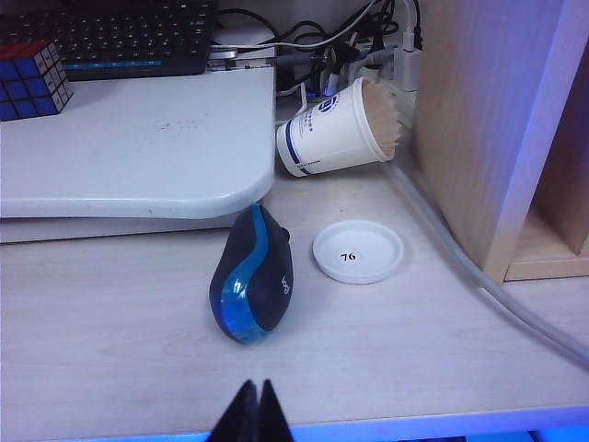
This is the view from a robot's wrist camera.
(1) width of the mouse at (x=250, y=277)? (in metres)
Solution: Around 0.050 metres
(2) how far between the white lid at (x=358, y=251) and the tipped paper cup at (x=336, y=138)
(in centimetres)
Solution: Around 10.2 centimetres
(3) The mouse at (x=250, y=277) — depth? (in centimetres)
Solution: Around 24.4 centimetres
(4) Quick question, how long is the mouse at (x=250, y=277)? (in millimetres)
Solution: Around 81 millimetres
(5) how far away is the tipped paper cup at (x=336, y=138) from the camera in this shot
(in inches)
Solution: Around 14.1 inches
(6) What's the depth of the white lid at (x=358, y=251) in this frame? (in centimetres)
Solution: Around 32.4 centimetres
